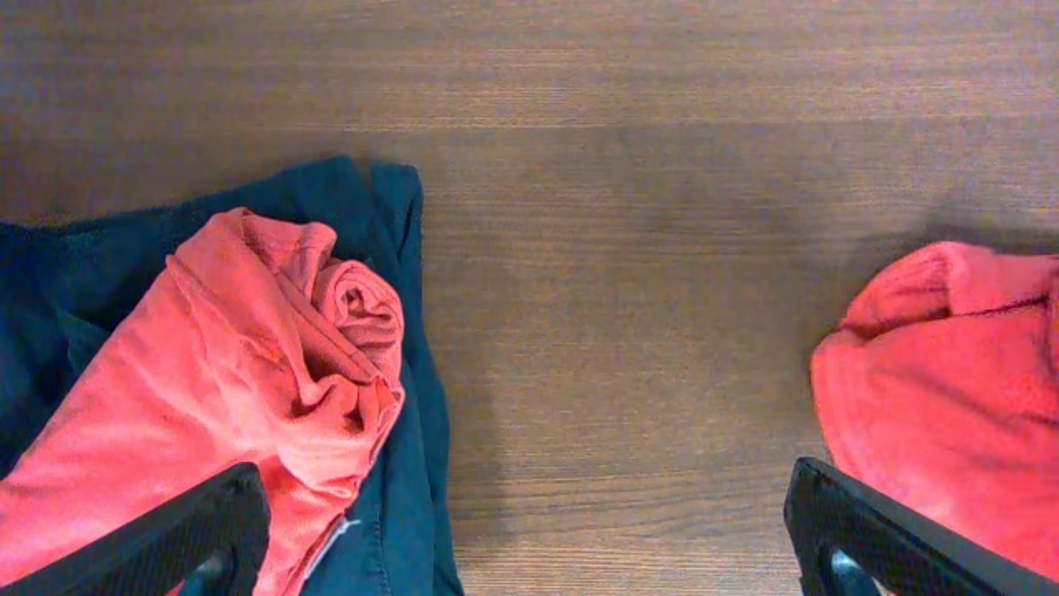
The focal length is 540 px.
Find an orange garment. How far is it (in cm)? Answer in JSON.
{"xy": [244, 371], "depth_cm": 25.2}
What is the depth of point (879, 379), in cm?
31.5
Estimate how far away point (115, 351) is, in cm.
27.7
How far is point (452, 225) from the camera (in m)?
0.374
